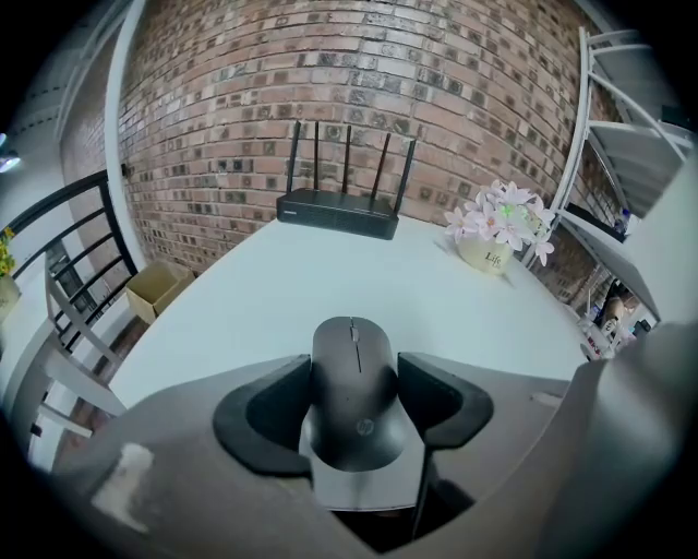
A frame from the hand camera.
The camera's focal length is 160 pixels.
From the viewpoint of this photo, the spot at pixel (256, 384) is 64 mm away.
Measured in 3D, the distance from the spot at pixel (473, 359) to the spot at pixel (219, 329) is 252 mm.
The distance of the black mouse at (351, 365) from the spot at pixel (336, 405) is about 29 mm.
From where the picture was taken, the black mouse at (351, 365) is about 104 mm away.
